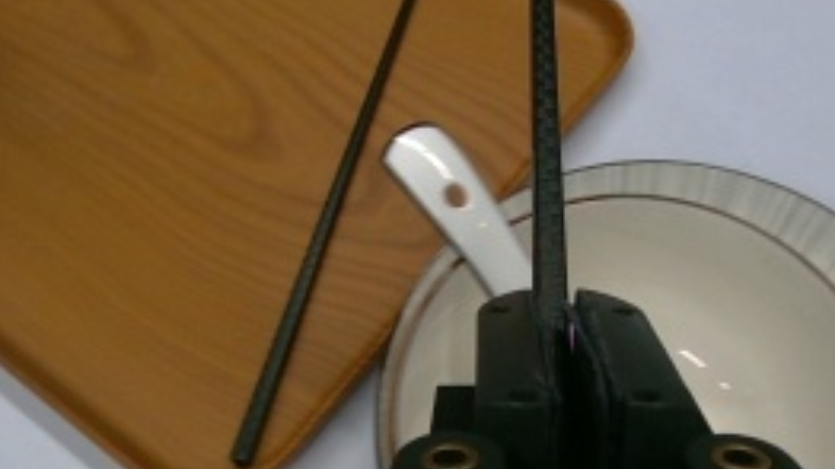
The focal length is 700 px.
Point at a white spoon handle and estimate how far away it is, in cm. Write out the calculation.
Location: (431, 167)
Opposite edges: (440, 228), (485, 192)
Size in pixels = √((485 − 440)² + (228 − 192)²) = 58 px
True size ≈ 1.4 cm
Distance = focal length × true size / size in pixels = 700 × 1.4 / 58 = 16.9 cm
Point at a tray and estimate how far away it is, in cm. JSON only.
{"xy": [94, 94], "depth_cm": 28.2}
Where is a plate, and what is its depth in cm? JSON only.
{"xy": [811, 336], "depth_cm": 23.0}
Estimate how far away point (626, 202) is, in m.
0.180
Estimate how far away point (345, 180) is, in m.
0.264
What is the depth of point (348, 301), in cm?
24.3
